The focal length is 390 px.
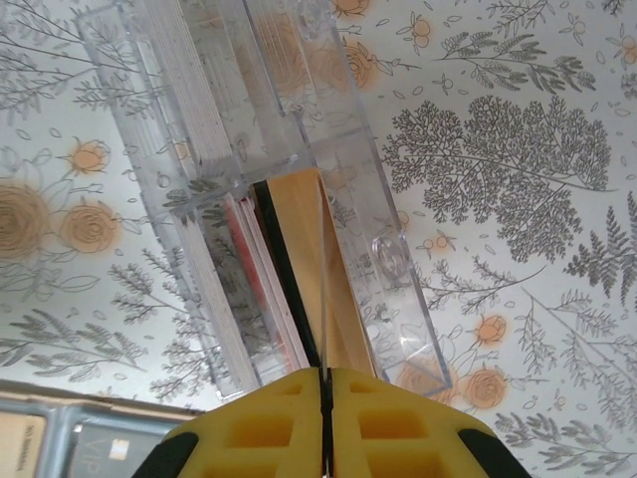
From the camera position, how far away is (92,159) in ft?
0.69

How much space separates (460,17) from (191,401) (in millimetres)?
282

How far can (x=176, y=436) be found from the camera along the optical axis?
0.202 feet

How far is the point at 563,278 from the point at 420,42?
17.9 cm

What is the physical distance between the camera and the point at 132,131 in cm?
21.3

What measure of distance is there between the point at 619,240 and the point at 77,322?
345 millimetres

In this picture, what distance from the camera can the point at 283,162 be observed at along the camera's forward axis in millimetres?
226

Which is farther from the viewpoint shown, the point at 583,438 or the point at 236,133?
the point at 583,438

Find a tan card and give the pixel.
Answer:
(317, 250)

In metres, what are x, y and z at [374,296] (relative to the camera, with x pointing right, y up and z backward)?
(0.033, -0.035, -0.238)

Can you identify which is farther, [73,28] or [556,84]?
[556,84]

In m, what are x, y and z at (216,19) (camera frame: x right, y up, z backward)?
(-0.059, 0.123, -0.216)

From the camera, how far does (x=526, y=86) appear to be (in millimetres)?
245

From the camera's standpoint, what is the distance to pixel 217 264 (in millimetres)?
223

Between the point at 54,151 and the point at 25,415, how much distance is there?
14.2 centimetres

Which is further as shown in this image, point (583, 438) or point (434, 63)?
point (583, 438)

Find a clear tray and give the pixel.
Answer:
[388,259]

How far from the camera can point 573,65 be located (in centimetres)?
24.9

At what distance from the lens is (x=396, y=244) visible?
23.8 cm
